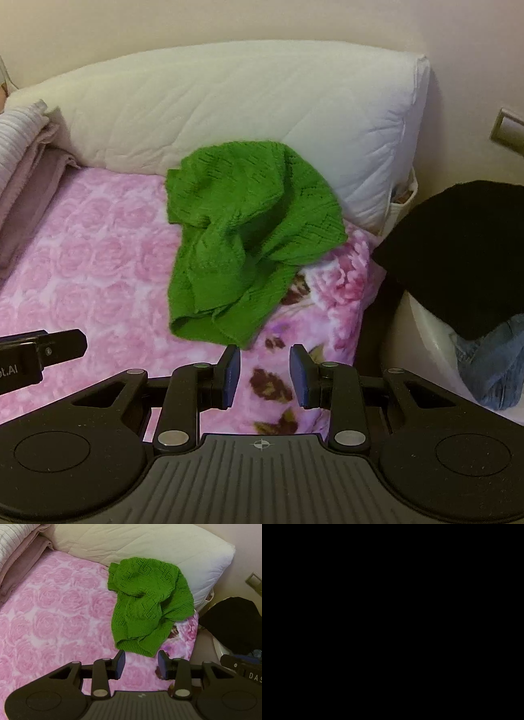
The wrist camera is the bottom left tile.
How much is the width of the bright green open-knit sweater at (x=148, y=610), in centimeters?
30 centimeters
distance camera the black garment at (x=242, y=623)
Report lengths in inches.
19 inches
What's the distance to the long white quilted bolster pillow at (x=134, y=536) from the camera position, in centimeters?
46 centimeters
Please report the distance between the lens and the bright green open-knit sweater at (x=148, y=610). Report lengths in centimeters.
41 centimeters
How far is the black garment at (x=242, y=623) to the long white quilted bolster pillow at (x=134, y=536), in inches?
22 inches
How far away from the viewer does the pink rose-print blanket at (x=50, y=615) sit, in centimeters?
45 centimeters
